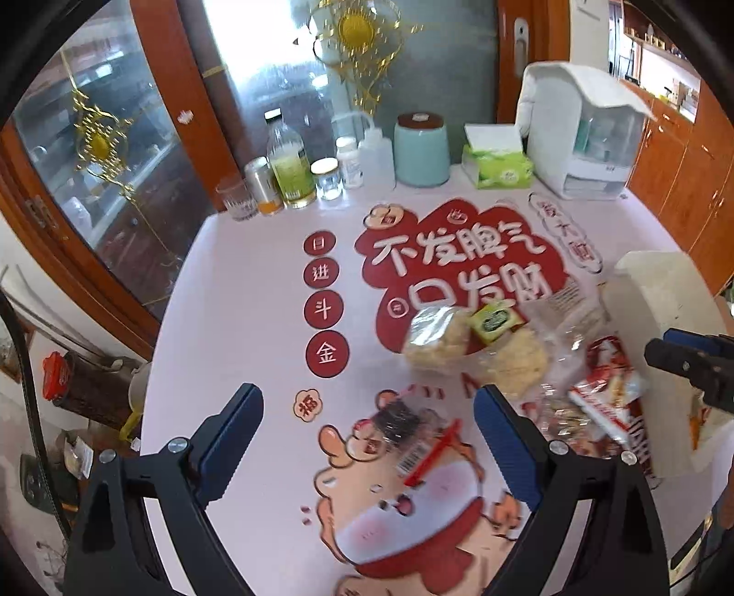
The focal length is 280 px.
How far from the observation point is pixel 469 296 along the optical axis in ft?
1.16

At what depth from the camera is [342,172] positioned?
0.50m

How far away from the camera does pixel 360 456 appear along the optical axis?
0.26 m

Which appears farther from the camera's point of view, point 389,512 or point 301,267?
point 301,267

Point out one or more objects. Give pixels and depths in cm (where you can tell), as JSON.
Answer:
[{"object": "red strip", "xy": [433, 454], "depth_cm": 25.4}, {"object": "green tissue box", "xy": [497, 161], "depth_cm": 43.9}, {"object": "green packet", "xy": [492, 321], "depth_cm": 30.9}, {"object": "white dispenser", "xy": [582, 138]}, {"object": "teal canister", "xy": [421, 151], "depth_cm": 44.1}]

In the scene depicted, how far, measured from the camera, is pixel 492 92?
1.422 feet

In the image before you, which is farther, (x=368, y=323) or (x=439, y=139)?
(x=439, y=139)

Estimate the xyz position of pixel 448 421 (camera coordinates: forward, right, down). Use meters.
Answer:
(0.271, 0.088, 0.116)

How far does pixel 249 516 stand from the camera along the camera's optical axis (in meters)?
0.23

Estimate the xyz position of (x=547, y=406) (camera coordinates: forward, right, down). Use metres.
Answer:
(0.244, 0.196, 0.102)

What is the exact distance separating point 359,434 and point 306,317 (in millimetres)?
169

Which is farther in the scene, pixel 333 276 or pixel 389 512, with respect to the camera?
pixel 333 276

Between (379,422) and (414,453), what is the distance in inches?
1.94

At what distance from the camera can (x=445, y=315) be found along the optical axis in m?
0.30

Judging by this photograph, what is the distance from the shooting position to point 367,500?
0.24 metres

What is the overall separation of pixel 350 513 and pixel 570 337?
305mm

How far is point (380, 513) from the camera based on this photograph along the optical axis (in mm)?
227

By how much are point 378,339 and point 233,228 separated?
0.40 metres
